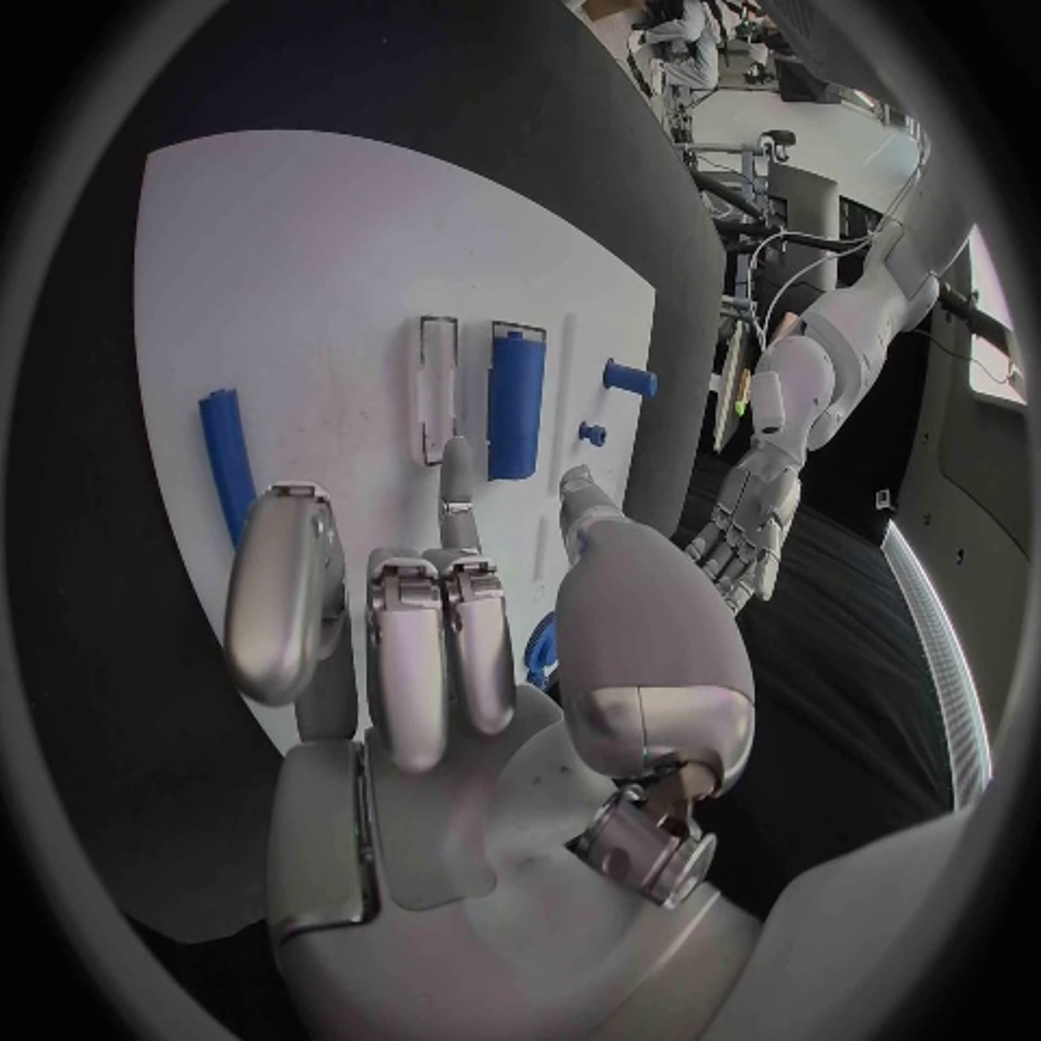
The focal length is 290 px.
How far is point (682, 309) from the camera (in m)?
0.34
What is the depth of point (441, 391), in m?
0.13
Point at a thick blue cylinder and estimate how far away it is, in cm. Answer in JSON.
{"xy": [519, 367], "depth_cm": 13.2}
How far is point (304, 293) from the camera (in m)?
0.08
